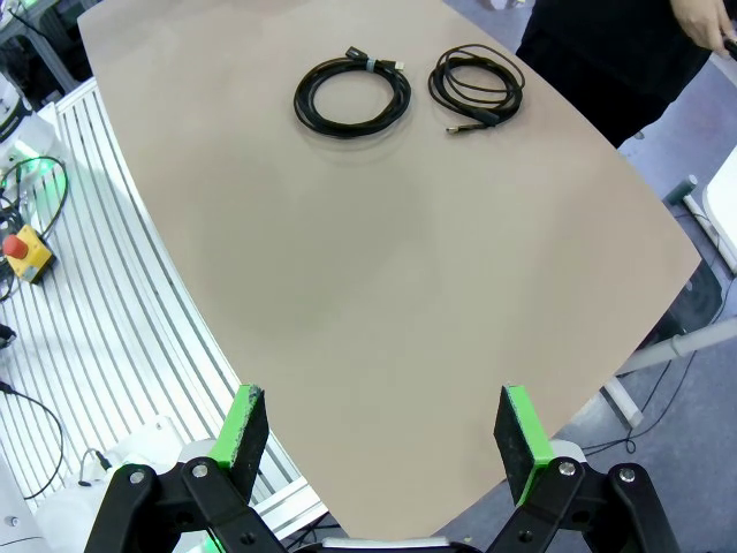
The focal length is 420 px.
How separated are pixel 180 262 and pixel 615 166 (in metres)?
0.605

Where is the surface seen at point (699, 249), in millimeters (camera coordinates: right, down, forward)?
(1537, -170, 1486)

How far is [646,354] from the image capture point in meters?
0.989

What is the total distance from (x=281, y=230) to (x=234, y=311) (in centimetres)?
10.8

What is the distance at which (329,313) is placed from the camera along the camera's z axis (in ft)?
1.450

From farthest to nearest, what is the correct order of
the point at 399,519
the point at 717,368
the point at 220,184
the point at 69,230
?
1. the point at 717,368
2. the point at 69,230
3. the point at 220,184
4. the point at 399,519

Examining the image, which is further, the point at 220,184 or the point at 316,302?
the point at 220,184

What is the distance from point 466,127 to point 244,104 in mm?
312

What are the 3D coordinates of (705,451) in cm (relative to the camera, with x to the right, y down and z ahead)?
(138.9, 68.4, 119.7)

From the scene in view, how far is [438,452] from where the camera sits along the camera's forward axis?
0.399m

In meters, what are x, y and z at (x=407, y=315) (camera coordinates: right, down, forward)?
(0.040, 0.031, 0.443)

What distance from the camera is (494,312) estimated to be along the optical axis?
0.446 meters

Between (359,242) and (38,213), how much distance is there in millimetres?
707

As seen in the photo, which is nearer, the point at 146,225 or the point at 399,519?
the point at 399,519

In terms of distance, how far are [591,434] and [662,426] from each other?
348 millimetres

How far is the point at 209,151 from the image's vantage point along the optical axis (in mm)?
508

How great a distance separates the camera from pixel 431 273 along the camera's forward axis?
458 mm

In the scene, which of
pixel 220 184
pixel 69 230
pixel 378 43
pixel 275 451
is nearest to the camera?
pixel 220 184

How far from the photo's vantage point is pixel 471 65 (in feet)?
1.840

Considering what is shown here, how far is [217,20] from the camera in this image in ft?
1.980

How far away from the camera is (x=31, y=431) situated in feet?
1.703

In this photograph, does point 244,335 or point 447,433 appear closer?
point 447,433

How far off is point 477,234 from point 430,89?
0.767 ft
